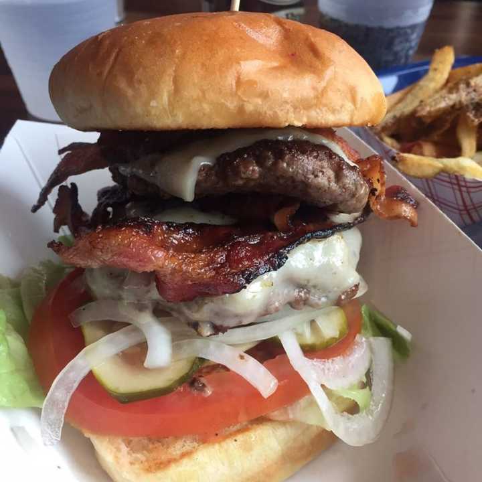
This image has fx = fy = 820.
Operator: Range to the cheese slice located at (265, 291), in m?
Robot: about 0.276 m
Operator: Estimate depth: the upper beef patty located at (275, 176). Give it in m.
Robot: about 0.262 m
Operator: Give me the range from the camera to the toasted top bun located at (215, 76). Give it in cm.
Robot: about 25.1 cm
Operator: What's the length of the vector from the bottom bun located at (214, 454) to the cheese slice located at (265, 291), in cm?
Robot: about 5.9 cm
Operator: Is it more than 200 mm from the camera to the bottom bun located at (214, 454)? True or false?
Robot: true
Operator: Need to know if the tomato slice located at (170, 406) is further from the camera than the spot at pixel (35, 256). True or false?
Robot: false
